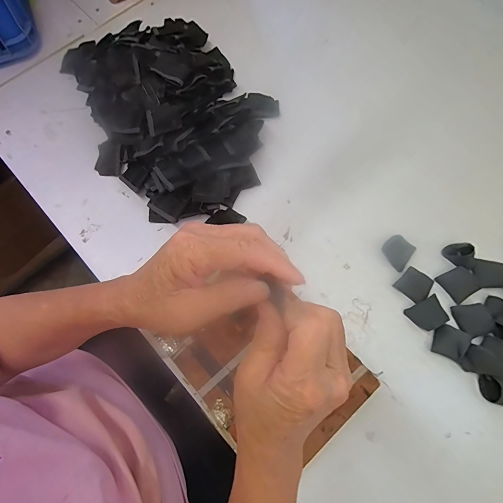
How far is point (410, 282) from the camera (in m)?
0.405
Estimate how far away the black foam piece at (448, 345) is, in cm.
38.9
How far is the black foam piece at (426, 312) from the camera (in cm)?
39.7
